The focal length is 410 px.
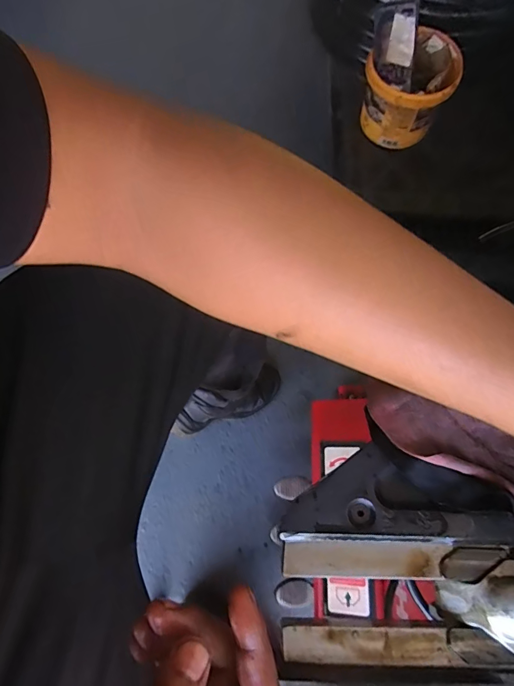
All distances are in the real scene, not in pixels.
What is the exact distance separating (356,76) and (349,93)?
37 millimetres

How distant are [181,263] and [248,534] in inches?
29.89

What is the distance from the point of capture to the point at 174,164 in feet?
0.537

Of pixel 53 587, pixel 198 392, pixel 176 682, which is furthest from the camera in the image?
pixel 198 392

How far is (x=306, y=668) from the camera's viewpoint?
235mm

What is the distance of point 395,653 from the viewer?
0.789 feet

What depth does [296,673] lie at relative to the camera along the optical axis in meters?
0.233

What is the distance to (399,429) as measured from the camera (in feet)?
0.881

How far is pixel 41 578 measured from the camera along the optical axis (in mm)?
321

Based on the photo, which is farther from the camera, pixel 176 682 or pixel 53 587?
pixel 53 587

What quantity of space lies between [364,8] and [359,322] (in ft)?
3.400

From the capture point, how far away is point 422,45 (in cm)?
83.5

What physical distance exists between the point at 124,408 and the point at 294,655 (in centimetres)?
23.2

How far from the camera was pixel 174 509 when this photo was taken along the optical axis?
32.89 inches

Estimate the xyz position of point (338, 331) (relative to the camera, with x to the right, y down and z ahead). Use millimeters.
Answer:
(36, -5, 181)

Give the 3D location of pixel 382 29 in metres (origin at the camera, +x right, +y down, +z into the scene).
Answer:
(0.234, -0.587, 0.774)

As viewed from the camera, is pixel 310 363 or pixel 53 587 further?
pixel 310 363

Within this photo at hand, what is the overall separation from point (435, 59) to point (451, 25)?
11.8 centimetres

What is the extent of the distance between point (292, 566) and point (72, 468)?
20.7 centimetres

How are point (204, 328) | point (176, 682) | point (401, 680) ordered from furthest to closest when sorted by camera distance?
point (204, 328) > point (401, 680) > point (176, 682)

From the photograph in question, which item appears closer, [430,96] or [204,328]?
[204,328]

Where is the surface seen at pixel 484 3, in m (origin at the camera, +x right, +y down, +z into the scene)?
(0.457, -0.682, 0.833)

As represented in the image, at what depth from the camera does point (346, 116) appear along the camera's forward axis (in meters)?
1.049
